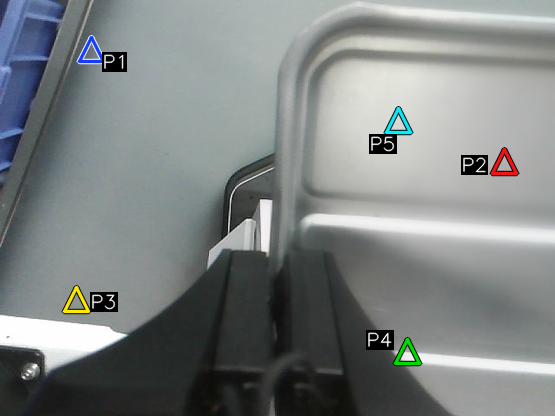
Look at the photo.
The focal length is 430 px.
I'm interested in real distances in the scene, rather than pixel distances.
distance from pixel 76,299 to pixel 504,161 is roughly 110.2cm
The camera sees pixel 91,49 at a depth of 97.9cm.
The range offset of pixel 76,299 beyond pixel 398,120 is 93.6cm.
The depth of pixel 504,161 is 10.7cm.
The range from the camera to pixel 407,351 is 13.6cm.
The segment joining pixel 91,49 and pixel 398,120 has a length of 102.1cm.
